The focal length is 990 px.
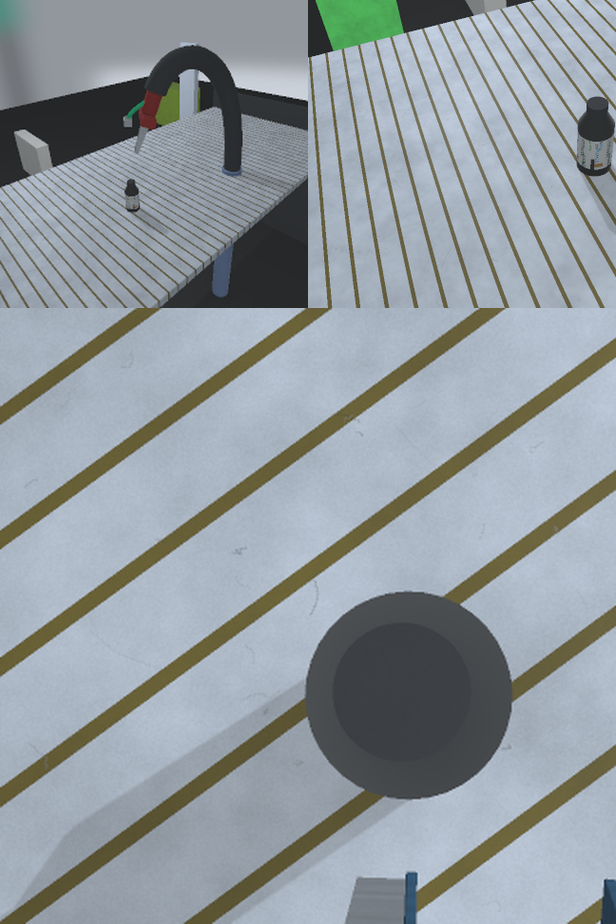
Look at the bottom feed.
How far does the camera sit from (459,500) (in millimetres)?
338

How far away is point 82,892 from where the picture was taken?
0.34 m

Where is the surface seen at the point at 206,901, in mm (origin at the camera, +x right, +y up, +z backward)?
(-34, -96, -337)

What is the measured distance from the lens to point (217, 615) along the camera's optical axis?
0.35 m

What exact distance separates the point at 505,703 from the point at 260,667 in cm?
11.9

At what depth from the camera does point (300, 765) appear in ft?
1.11

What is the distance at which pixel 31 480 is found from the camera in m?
0.36

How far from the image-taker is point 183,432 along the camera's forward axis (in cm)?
35.4

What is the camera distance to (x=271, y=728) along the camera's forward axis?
0.34 m

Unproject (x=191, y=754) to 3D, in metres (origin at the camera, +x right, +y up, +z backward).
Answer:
(-0.040, -0.047, -0.343)

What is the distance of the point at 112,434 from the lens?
35.8cm

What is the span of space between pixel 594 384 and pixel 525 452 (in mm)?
34

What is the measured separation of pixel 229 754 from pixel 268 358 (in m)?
0.14

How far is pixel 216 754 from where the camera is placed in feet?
1.12

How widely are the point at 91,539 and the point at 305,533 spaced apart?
75mm

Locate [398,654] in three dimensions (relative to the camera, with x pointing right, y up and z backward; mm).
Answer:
(19, -8, -214)
